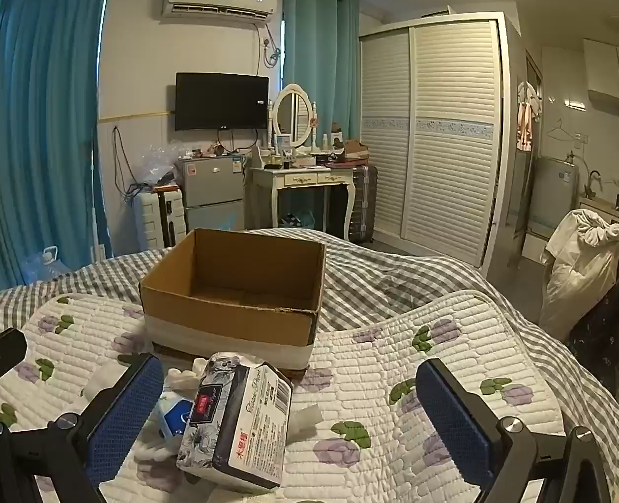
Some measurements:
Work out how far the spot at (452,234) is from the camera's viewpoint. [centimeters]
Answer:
219.0 cm from the camera.
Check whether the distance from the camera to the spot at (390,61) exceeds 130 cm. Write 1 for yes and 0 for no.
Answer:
1
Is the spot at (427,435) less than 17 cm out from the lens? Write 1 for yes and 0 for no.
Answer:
0
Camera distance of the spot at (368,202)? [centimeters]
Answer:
Looks like 257.0 cm.
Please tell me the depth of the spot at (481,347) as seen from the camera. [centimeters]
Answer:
34.2 cm or so.
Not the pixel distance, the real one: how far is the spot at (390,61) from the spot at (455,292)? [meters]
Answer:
That's roughly 2.594 m.
